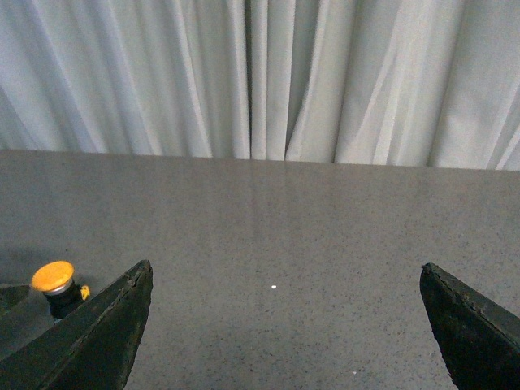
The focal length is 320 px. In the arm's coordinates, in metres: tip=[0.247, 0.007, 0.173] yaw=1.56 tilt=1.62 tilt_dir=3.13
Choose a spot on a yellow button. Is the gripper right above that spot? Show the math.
Yellow button: at (53, 275)
Going straight down, the gripper lands: below the picture
Error right in the picture ≈ -0.224 m
Error up in the picture ≈ 0.174 m
Picture right, in the arm's axes = (cos(yaw), sin(yaw)) = (cos(1.56), sin(1.56)) = (0.011, 1.000)
Picture up, in the arm's axes = (-sin(yaw), cos(yaw)) = (-1.000, 0.011)
Move = error right × picture right + error up × picture up = -0.224 × (0.011, 1.000) + 0.174 × (-1.000, 0.011) = (-0.176, -0.222) m
Goal = tip + move = (0.247, 0.007) + (-0.176, -0.222) = (0.071, -0.215) m
Distance to move = √((-0.176)² + (-0.222)²) = 0.283 m
Lined up (within 0.02 m)? 0.283 ≥ 0.02, so no
